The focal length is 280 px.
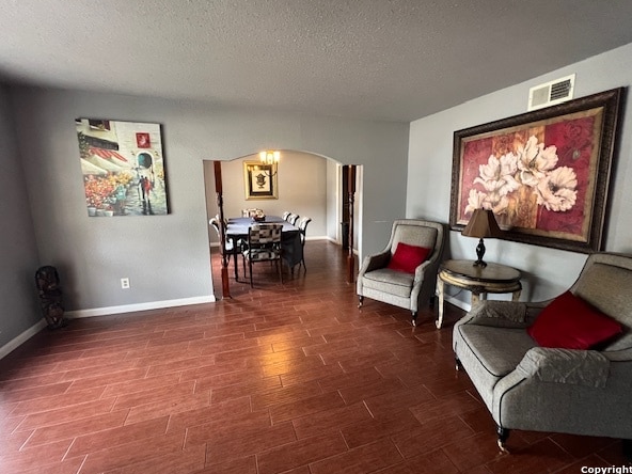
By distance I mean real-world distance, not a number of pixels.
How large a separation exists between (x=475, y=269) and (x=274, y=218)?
4687 millimetres

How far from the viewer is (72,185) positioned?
2.98 meters

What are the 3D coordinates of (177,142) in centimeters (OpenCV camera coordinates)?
(-154, -106, 319)

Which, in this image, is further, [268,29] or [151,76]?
[151,76]

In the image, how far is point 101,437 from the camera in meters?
1.67

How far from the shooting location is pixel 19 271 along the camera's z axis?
2.73 metres

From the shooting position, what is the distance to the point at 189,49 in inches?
75.7

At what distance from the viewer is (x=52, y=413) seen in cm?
186

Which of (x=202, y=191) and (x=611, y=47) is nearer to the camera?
(x=611, y=47)

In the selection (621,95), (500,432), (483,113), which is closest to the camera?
(500,432)

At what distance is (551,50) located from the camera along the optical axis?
187 centimetres

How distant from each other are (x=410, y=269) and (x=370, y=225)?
106cm

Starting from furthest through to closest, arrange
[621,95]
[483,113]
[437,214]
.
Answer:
[437,214] > [483,113] > [621,95]

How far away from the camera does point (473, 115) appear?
296 centimetres

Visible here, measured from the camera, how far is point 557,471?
1.38m

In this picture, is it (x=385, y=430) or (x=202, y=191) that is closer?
(x=385, y=430)

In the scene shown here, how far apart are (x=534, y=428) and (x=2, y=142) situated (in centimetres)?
446

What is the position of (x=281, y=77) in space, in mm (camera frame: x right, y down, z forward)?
(-289, -1356, 2383)

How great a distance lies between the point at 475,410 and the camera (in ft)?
5.83

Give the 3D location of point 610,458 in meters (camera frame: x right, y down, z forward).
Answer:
(1.53, 1.15, 1.43)

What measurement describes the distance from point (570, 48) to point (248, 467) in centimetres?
322

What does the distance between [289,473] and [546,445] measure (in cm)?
138

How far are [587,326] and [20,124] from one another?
4765mm
